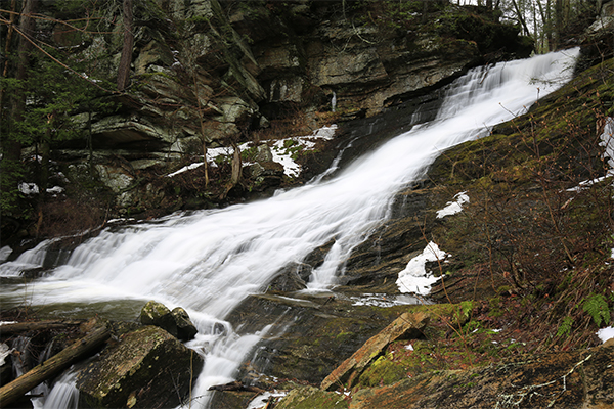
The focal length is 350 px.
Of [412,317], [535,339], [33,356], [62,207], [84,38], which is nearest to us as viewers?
[535,339]

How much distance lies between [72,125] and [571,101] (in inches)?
601

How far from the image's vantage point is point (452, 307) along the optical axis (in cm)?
401

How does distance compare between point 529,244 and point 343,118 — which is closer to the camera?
point 529,244

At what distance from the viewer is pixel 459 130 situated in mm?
11586

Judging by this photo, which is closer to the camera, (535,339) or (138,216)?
(535,339)

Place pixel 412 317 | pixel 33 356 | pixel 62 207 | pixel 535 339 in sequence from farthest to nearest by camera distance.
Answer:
1. pixel 62 207
2. pixel 33 356
3. pixel 412 317
4. pixel 535 339

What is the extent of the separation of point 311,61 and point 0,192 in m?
14.7

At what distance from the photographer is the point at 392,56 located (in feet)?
56.2

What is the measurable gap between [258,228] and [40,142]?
380 inches

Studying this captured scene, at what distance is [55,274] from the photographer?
906 cm

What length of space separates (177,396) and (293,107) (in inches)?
624

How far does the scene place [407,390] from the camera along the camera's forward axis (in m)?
2.06

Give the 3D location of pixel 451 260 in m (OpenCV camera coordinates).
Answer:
(2.37, 0.91, 5.67)

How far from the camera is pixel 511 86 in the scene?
13.6 metres

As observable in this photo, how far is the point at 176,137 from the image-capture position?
14375 mm

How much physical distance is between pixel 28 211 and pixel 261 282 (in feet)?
33.1

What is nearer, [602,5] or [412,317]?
[412,317]

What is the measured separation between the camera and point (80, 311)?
611cm

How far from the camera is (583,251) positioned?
3.17 m

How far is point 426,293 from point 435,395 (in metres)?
3.84

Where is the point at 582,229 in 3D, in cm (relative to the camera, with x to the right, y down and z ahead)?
(269, 24, 338)

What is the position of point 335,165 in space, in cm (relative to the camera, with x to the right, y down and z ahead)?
(109, -153, 1342)
